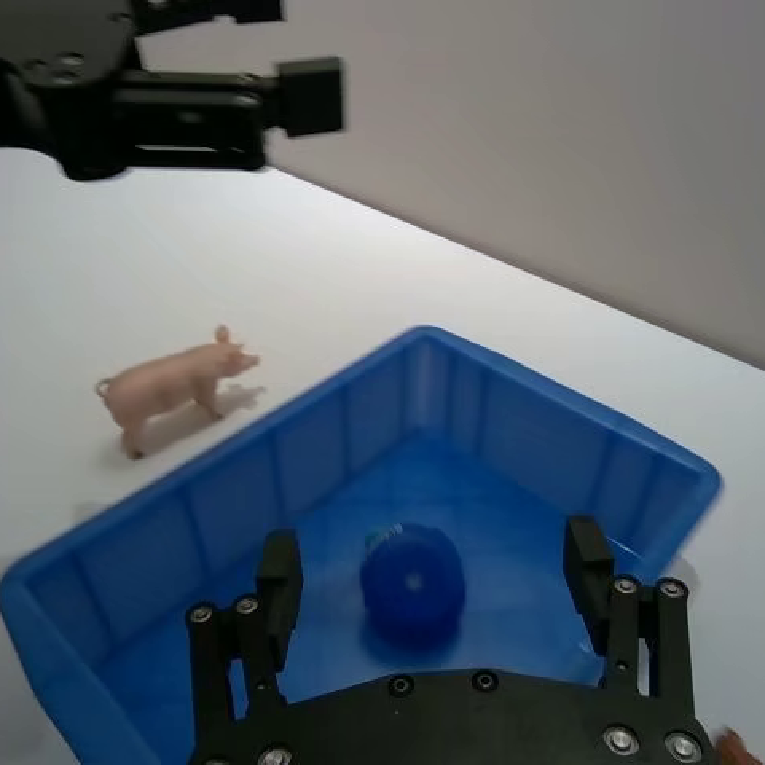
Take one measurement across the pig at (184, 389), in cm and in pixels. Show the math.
Real size ≈ 9.2 cm
Edge pixels: (116, 421), (255, 356)
Size in pixels = √((255 − 116)² + (421 − 356)²) = 153 px
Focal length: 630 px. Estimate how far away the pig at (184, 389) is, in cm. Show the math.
Depth = focal length × real size / size in pixels = 630 × 9.2 / 153 = 37.9 cm
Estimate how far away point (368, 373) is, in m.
0.328
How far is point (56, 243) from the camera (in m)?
0.570
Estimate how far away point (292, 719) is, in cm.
10.6
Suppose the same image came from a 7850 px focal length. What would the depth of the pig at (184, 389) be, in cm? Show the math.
Depth = focal length × real size / size in pixels = 7850 × 9.2 / 153 = 472.0 cm
